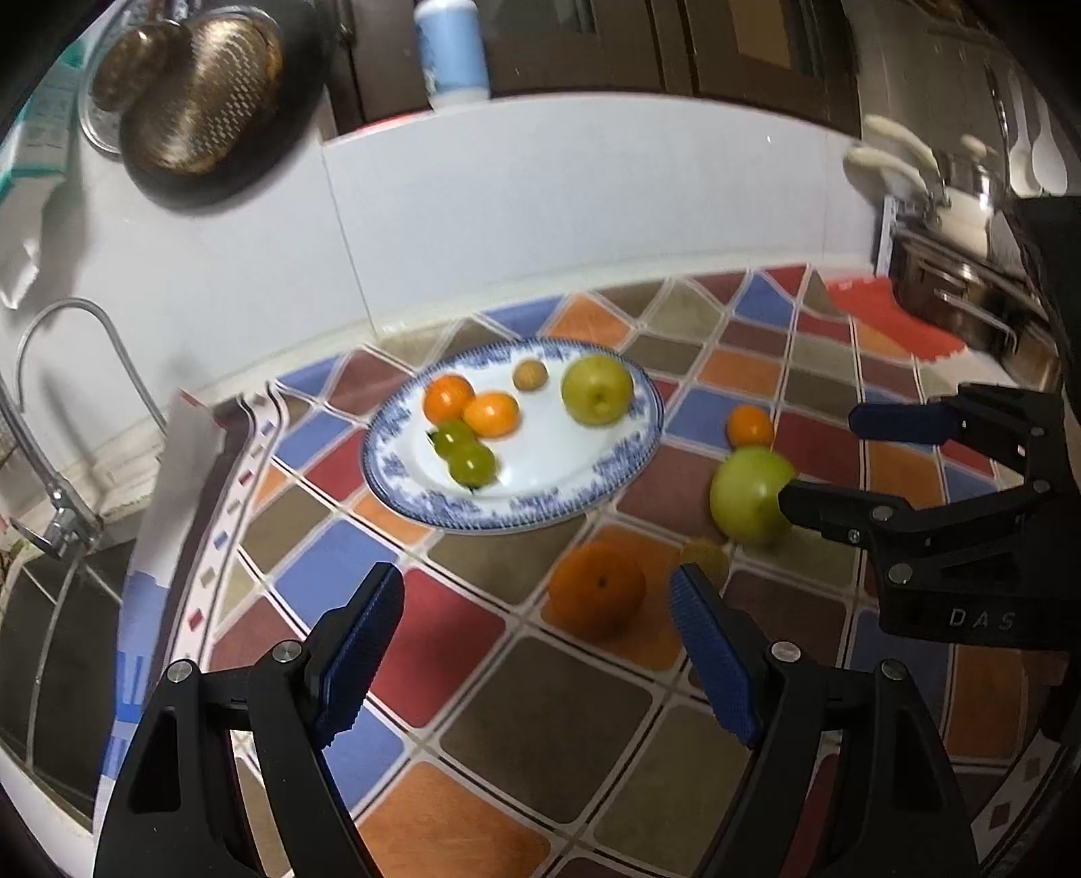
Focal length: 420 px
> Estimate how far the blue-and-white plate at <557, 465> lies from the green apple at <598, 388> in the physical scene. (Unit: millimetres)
55 millimetres.
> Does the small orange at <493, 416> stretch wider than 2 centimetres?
Yes.
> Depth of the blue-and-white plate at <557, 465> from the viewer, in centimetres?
26.2 centimetres.
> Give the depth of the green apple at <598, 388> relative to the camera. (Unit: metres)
0.260 metres.
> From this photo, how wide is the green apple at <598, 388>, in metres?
0.048 metres.
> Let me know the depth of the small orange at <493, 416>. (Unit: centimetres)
27.7 centimetres.
